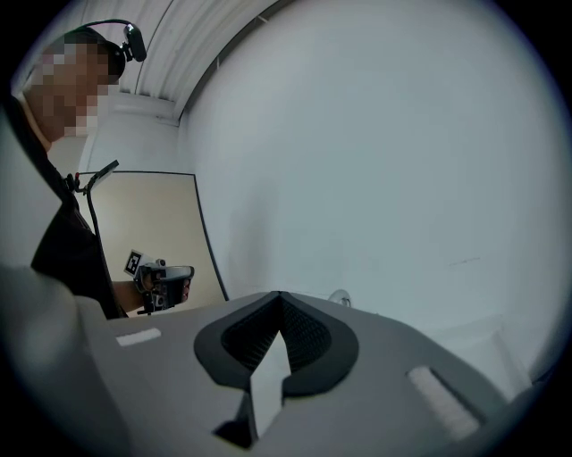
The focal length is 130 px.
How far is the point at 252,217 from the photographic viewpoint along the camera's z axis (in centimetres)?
58.8

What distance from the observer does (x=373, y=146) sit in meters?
0.29

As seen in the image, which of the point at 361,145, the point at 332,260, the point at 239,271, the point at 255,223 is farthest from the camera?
the point at 239,271

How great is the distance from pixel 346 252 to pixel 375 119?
1.266 ft

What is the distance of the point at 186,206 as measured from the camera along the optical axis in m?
0.86

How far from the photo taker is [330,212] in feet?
1.26

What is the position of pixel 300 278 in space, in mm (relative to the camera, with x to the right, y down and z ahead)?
(60, 190, 467)

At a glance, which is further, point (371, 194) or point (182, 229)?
point (182, 229)

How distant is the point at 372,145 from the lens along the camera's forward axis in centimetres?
28.9

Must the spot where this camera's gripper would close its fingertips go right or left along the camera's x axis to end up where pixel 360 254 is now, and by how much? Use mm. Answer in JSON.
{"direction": "right", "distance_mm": 219}

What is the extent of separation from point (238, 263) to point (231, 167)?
1.699 ft

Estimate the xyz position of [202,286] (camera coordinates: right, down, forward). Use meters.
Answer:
(-0.527, 0.392, 0.751)

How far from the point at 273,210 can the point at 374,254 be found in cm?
37.0

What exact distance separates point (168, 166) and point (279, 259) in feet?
5.00

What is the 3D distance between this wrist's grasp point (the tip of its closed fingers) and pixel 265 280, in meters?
0.52

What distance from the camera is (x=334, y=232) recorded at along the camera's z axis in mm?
381

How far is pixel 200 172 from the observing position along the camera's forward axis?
89.7 centimetres

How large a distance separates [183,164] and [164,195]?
561mm

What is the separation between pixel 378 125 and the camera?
10.54 inches

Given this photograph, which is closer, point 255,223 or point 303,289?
point 303,289

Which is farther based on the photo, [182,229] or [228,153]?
[182,229]

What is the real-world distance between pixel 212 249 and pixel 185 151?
108.1cm

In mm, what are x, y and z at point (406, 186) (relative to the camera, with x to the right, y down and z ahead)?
(297, -96, 255)

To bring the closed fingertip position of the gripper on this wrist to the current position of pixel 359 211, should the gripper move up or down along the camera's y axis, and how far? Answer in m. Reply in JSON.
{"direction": "up", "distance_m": 0.092}

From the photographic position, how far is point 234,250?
700 mm

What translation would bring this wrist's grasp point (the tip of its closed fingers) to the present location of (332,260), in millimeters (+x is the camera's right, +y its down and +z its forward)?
(156, 53, 284)

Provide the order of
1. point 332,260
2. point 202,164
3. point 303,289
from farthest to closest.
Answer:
1. point 202,164
2. point 303,289
3. point 332,260
